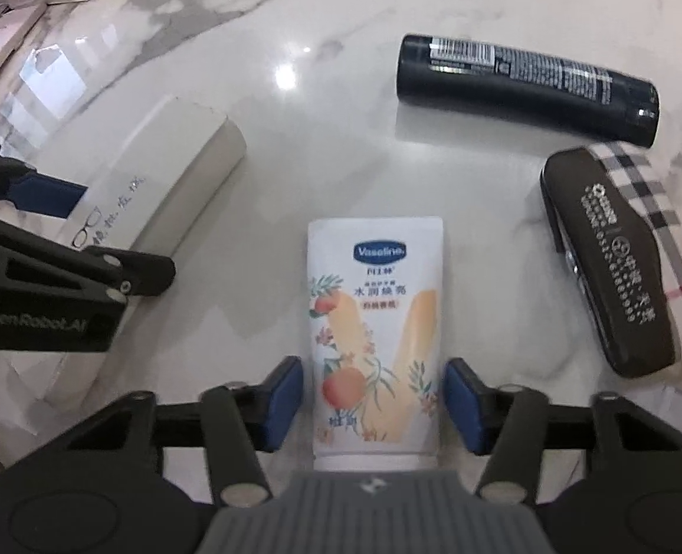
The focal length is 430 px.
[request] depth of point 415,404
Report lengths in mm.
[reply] Roughly 133 millimetres
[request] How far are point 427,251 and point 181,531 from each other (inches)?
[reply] Roughly 4.7 inches
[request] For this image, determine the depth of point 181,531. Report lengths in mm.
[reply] Roughly 49 millimetres
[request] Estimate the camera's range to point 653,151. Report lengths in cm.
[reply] Roughly 19.0 centimetres
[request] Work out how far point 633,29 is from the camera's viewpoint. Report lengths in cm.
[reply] Roughly 22.5 centimetres
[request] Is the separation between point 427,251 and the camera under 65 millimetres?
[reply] No
